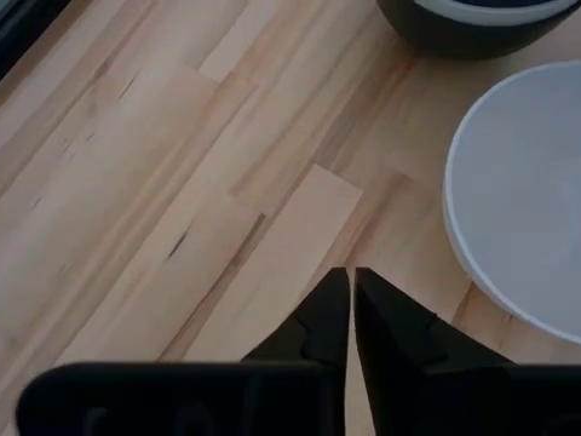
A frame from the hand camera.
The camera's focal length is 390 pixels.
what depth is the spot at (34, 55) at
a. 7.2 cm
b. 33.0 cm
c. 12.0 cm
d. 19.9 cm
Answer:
b
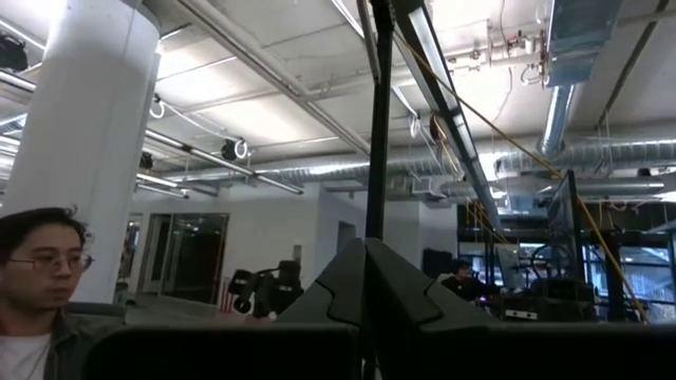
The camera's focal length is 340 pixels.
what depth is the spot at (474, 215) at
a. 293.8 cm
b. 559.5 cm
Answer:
b
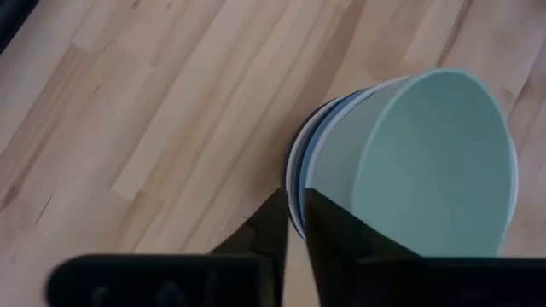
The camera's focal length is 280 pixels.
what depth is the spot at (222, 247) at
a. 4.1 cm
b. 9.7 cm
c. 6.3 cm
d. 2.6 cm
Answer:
c
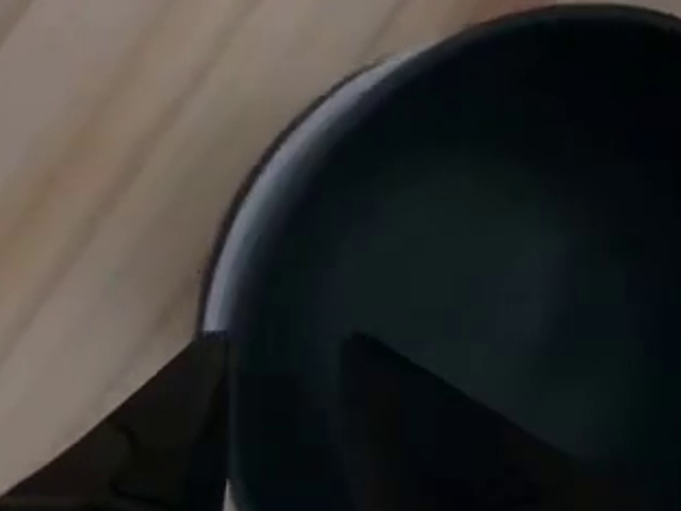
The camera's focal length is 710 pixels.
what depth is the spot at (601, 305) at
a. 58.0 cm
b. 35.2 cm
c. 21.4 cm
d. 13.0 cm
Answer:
c
